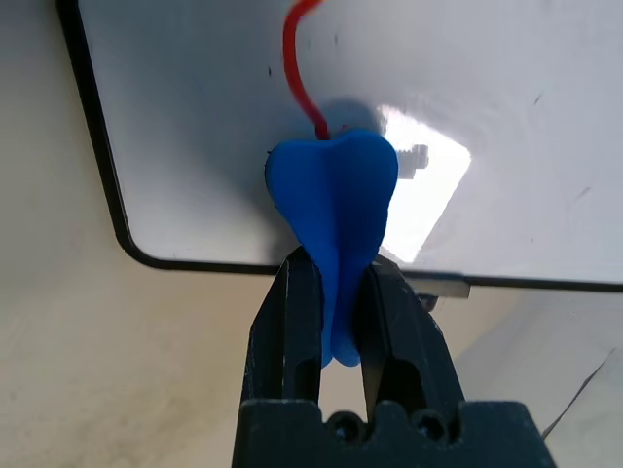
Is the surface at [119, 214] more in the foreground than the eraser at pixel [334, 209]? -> No
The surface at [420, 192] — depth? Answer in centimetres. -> It's 13.0 cm away.
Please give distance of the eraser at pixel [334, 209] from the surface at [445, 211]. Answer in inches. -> Straight line: 2.0 in.
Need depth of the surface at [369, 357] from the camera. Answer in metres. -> I'd estimate 0.095 m.
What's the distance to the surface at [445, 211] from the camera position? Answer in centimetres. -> That's 13.5 cm.
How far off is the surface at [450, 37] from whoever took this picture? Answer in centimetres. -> 10.3 cm, roughly.
